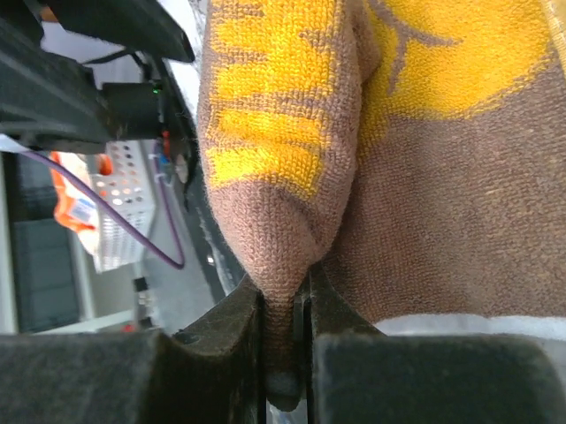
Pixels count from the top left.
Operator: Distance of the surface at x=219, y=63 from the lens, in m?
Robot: Roughly 0.117 metres
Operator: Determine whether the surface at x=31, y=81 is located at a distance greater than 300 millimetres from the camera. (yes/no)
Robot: No
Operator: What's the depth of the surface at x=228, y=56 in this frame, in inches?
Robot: Roughly 4.6 inches
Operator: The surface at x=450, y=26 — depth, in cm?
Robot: Roughly 10.9 centimetres
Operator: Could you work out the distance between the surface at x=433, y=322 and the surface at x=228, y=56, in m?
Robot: Roughly 0.110 metres
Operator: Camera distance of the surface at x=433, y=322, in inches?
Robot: Roughly 5.1 inches
